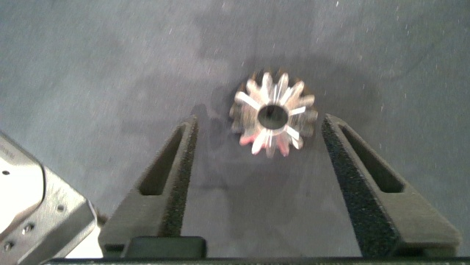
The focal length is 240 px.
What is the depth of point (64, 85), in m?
0.15
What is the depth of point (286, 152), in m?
0.12
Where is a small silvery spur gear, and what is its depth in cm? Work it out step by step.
Location: (266, 124)
Edges: (233, 104), (313, 124)
Size in the image = √((313 - 233)² + (124 - 104)²) = 82 px
Actual size ≈ 4.1 cm
Distance from the camera = focal length · actual size / size in the image = 240 · 4.1 / 82 = 12.0 cm
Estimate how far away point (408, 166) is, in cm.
14.4
